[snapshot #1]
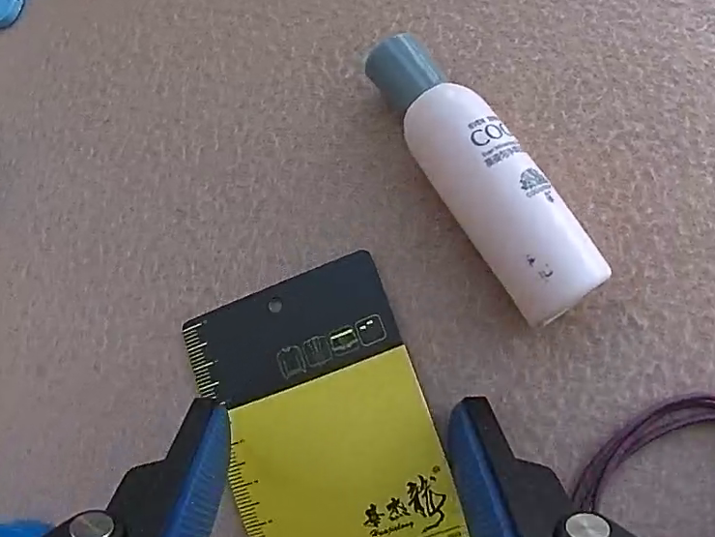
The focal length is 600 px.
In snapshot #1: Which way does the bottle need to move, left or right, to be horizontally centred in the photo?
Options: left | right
left
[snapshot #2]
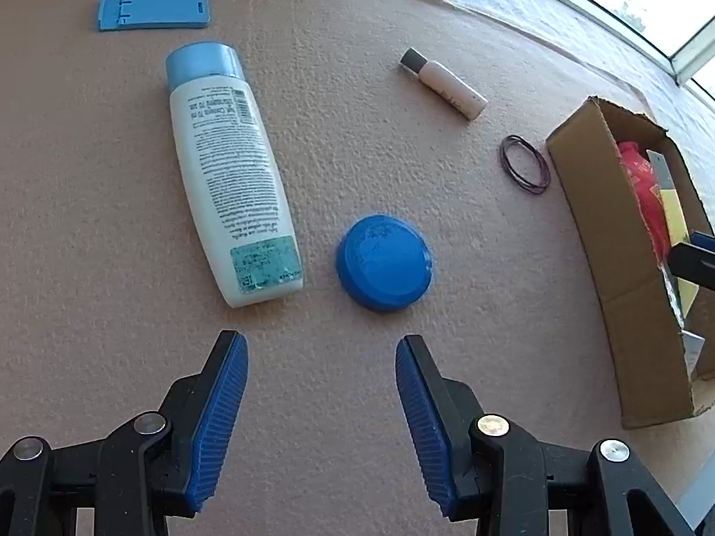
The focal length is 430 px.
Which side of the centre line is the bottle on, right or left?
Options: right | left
left
